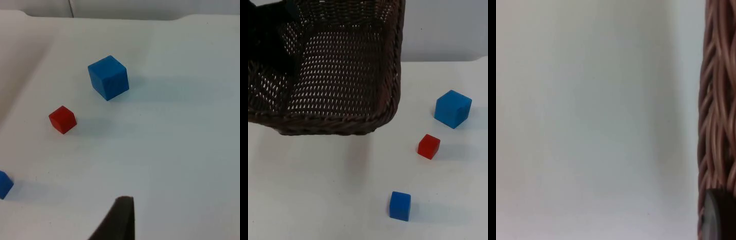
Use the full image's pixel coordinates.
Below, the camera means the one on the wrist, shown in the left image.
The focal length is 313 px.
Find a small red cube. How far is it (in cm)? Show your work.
Location: (63, 118)
Endpoints: (56, 110), (70, 129)
Apparent span = √((70 - 56)² + (129 - 110)²) = 24 px
Real span ≈ 3.8 cm
Depth = focal length · real span / apparent span = 313 · 3.8 / 24 = 49.6 cm
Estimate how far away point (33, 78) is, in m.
0.61
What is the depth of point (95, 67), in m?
0.54
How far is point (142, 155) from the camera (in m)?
0.48
